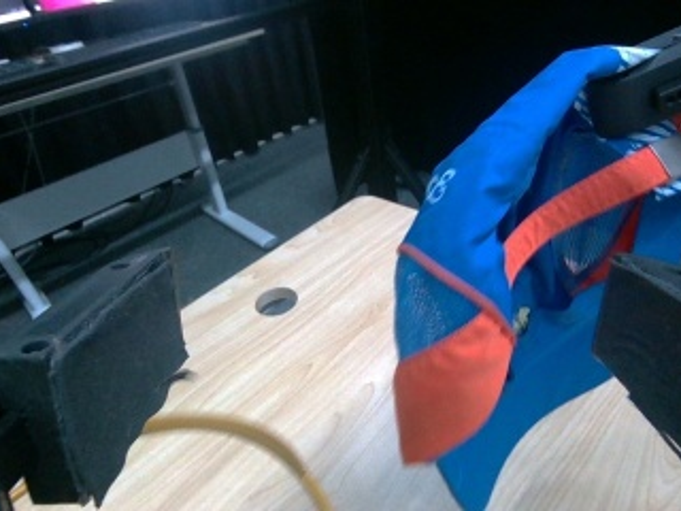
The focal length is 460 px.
What is the depth value of the orange brim near x=447, y=388? [meters]
Answer:
0.15 meters
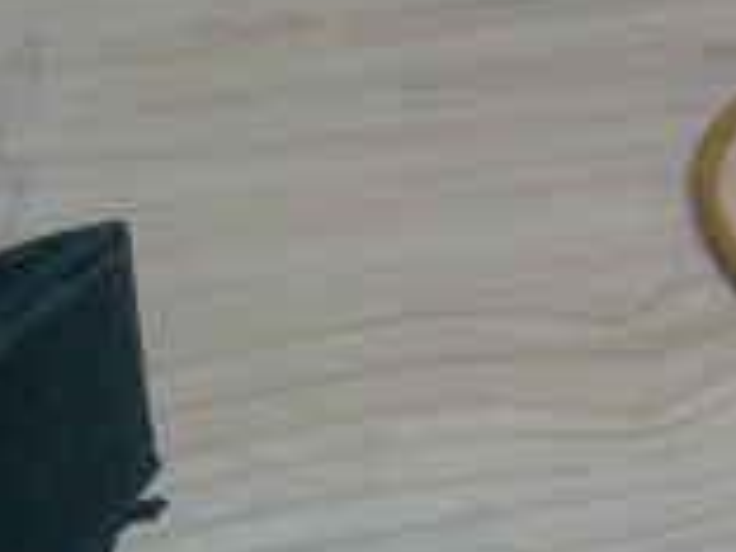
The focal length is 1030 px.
What is the depth value of pixel x=252, y=129? [meters]
Answer:
0.27 meters
